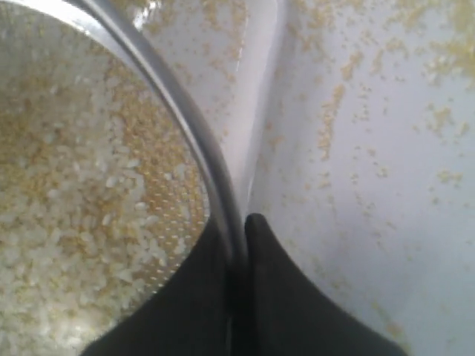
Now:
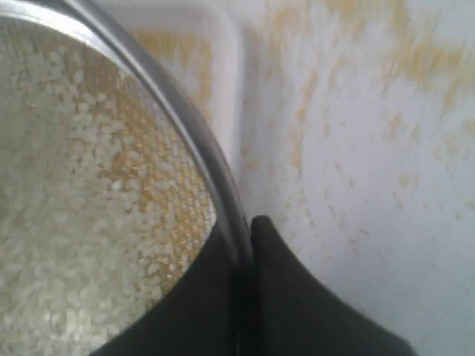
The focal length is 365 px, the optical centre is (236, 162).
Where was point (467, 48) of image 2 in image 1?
out of view
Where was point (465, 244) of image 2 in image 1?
out of view
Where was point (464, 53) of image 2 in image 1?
out of view
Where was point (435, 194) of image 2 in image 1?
out of view
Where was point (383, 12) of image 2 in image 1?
out of view
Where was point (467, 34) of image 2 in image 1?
out of view
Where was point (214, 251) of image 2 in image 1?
on the gripper
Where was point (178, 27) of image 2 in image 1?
out of view
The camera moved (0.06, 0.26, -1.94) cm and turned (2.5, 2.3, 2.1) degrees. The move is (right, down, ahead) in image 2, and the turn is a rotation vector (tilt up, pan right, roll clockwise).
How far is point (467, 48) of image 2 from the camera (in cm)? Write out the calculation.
Match in image 1: out of view, so can't triangulate
Depth by eye ≈ 19.7 cm
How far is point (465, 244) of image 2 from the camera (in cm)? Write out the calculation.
Match in image 1: out of view, so can't triangulate
Depth by eye ≈ 20.1 cm
